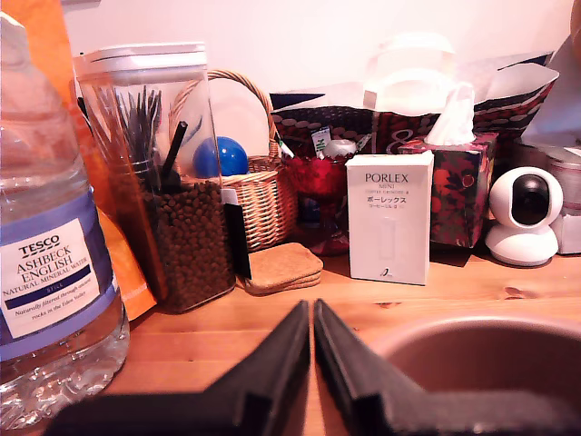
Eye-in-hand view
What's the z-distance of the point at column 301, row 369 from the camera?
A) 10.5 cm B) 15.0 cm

A

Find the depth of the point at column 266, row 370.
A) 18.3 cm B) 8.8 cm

B

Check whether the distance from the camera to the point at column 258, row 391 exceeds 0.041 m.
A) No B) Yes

B

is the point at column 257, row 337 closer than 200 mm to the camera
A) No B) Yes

A

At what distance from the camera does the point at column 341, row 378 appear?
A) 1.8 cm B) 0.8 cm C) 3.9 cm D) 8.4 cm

D

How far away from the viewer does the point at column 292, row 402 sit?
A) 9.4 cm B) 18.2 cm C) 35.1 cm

A

